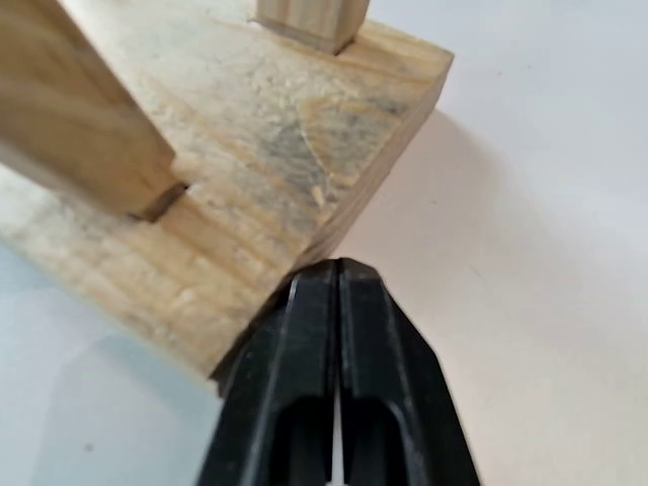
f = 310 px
1. Tell me the distance between the point at [209, 88] and the point at [90, 303]. (Unit: cm)
7.4 cm.
2. I'd like the distance from the camera to the point at [90, 303]. (Unit: cm)
7.3 cm.
3. Say the depth of the point at [209, 88]. (Unit: cm)
10.1 cm.
4. Measure how far the point at [213, 76] and the point at [134, 217] are from each other. (Unit: cm)
5.8 cm.
